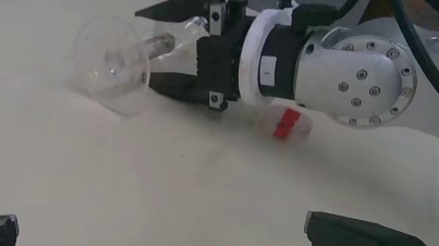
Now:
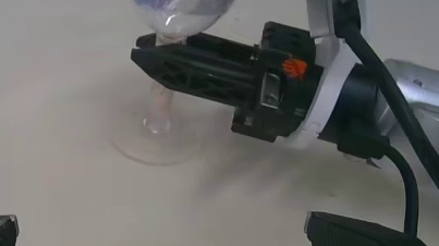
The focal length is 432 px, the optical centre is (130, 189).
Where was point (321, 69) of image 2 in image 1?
moved
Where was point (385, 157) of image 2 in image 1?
moved
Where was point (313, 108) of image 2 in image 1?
moved
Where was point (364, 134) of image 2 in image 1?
moved
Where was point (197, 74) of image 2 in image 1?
moved
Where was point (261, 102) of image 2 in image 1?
moved
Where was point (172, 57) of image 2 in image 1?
moved
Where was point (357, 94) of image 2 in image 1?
moved
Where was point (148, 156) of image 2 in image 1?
out of view
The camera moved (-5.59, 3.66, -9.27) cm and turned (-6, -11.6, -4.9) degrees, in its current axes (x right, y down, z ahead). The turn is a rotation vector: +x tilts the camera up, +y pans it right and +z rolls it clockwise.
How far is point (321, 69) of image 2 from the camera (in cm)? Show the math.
Match in image 1: it moved, so can't triangulate
Estimated depth ≈ 22.0 cm
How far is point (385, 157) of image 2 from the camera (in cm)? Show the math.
Match in image 1: it moved, so can't triangulate
Estimated depth ≈ 22.7 cm
